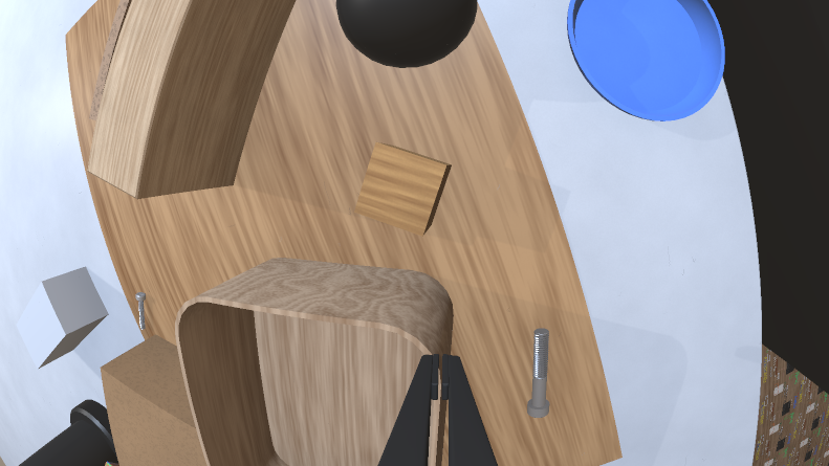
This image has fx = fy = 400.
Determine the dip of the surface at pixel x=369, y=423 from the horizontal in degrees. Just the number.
0
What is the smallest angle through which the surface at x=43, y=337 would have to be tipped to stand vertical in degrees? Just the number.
90
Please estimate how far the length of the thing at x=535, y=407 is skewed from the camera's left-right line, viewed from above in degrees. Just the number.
86
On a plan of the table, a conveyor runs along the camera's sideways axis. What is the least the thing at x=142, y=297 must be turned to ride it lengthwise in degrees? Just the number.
78
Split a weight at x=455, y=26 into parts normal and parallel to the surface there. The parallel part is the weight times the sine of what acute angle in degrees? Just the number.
67
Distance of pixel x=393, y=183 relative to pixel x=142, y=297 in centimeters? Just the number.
20.4
